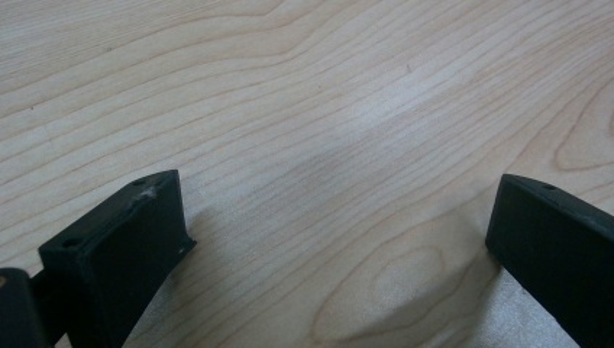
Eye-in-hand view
1. need distance the surface at (x=332, y=108) to the surface at (x=472, y=139)
The distance separating the surface at (x=332, y=108) and the surface at (x=472, y=139) is roughly 51 millimetres.
2. From this vantage point, how far off is the surface at (x=330, y=325)?
The depth of the surface at (x=330, y=325) is 87 millimetres.
3. What's the camera's distance to the surface at (x=581, y=113)?
Along the camera's viewing axis, the surface at (x=581, y=113) is 116 millimetres out.
